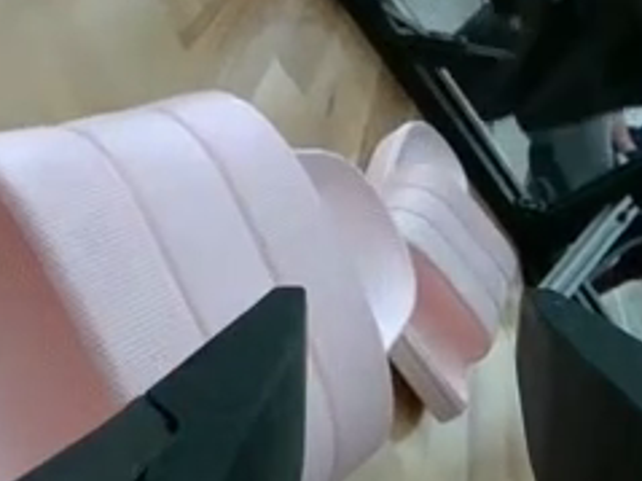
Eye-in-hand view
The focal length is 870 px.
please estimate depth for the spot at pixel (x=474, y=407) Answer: approx. 55.1 cm
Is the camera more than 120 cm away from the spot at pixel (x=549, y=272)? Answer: no
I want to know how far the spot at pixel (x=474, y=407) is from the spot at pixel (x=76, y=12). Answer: approx. 35.9 cm
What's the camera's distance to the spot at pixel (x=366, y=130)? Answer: approx. 63.3 cm
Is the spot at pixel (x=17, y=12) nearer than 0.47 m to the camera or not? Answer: yes
